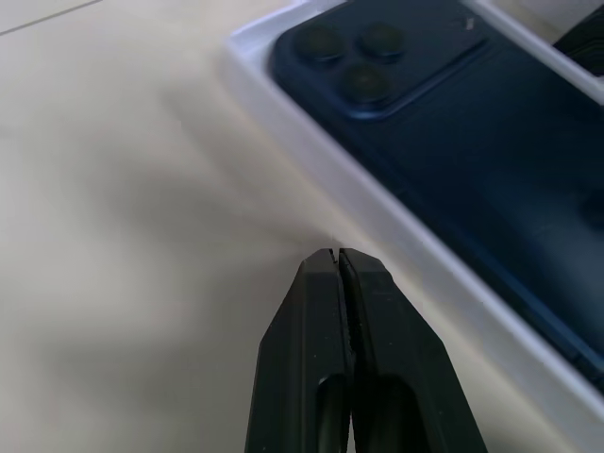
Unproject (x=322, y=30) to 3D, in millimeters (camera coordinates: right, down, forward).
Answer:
(6, -59, 110)

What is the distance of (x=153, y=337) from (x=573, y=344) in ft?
0.320

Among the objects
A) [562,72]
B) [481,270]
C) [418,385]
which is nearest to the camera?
[418,385]

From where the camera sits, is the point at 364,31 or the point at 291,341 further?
the point at 364,31

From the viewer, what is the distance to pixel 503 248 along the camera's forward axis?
3.54 inches

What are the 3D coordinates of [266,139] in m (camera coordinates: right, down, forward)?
(-0.011, -0.029, 0.120)

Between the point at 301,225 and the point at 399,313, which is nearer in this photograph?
the point at 399,313

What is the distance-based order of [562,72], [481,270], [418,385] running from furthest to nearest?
[562,72], [481,270], [418,385]

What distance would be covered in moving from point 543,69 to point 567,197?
50 millimetres

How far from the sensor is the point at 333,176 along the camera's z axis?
0.350 ft

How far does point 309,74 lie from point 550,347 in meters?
0.092

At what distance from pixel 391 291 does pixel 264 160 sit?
0.063 meters

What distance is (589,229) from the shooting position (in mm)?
95

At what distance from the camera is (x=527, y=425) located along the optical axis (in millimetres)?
92

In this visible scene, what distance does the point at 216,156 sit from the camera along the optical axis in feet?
0.379

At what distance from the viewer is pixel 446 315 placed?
0.326 ft

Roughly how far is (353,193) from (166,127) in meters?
0.063

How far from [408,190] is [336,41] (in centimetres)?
5.1

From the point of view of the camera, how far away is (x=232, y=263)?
0.101 m

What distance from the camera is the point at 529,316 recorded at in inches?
3.37

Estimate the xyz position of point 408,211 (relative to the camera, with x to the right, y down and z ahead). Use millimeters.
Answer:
(27, -4, 94)

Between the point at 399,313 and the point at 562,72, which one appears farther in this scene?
the point at 562,72

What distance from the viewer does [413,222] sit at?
0.305 feet
